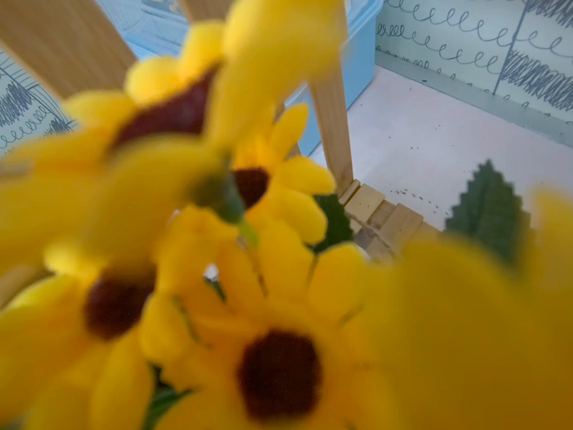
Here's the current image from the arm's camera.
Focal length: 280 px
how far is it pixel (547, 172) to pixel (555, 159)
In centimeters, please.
About 1.3 cm.
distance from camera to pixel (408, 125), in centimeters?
About 24.8 cm.
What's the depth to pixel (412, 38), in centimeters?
About 28.8 cm.
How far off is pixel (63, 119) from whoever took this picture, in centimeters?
About 40.6 cm.
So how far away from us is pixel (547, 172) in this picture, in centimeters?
About 19.5 cm.
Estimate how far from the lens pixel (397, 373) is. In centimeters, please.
About 5.2 cm.
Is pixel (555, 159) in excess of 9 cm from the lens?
Yep.
